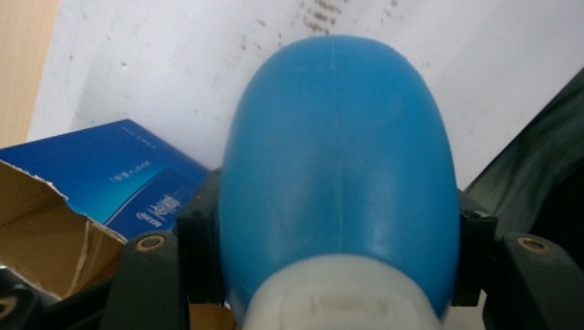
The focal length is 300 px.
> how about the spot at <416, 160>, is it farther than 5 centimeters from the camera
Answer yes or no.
Yes
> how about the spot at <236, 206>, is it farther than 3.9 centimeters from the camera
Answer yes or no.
Yes
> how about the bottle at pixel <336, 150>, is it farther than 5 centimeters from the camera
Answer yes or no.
Yes
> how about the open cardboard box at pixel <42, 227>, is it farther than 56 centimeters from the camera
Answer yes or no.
No
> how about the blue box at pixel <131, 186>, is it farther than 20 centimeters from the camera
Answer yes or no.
Yes
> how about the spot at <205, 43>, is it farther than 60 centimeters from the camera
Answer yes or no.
No
